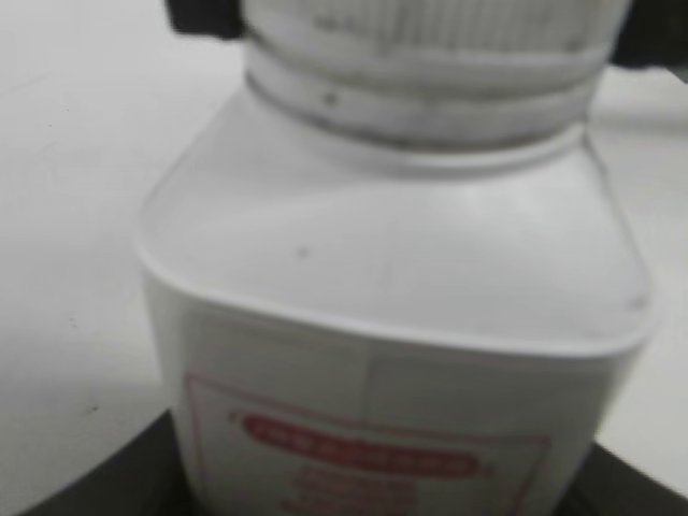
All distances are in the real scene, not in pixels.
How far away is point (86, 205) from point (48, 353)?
0.204 feet

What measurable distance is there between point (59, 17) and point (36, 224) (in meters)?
0.175

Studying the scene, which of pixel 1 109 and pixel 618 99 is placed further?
pixel 618 99

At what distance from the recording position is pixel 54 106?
228 millimetres

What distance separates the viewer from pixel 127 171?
7.93 inches

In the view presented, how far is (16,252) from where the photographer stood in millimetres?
164

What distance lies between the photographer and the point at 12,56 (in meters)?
0.255

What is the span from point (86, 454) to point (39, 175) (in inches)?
4.49

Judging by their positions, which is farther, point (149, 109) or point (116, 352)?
point (149, 109)

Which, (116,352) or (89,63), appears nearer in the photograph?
(116,352)

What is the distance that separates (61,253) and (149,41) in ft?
0.545

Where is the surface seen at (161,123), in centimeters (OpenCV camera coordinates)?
(-8.1, -5.2, 23.0)

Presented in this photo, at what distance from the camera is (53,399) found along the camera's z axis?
0.131 metres

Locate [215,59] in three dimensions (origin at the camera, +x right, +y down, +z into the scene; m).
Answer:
(-0.070, -0.097, 0.282)

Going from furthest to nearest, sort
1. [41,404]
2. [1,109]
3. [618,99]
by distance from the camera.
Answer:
1. [618,99]
2. [1,109]
3. [41,404]

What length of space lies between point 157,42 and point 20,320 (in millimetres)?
193

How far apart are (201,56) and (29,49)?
8.2 centimetres

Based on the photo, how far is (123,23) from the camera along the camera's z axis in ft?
0.979

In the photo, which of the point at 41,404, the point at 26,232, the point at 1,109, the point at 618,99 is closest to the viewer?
the point at 41,404

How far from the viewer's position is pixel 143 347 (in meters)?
0.145

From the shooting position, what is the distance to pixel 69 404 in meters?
0.130

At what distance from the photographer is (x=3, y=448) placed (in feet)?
0.396

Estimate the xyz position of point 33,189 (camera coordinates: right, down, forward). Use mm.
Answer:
(-110, -19, 187)
